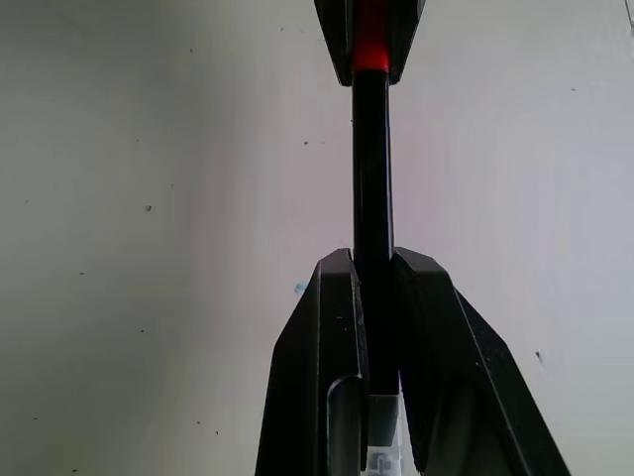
1. For this image, is the slim black marker @ (371, 170) less than 6 inches away from the camera?
yes
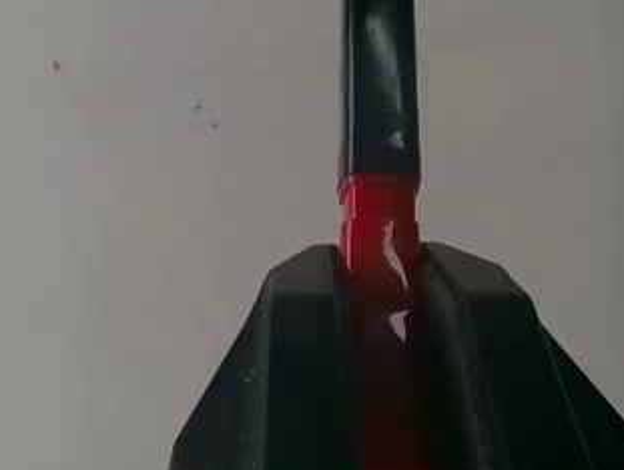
2. For this image, is the spot at (372, 298) less than 6.2 inches away from the camera?
yes
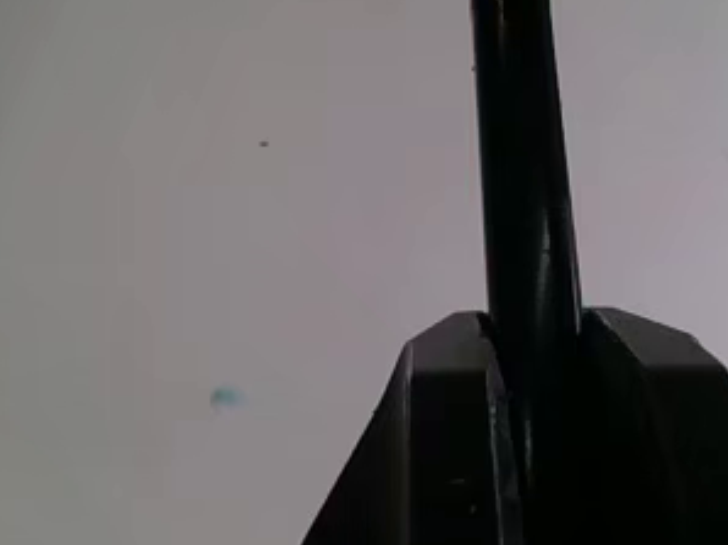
3. For this image, is the spot at (489, 238) less than 7 inches away from the camera?
yes
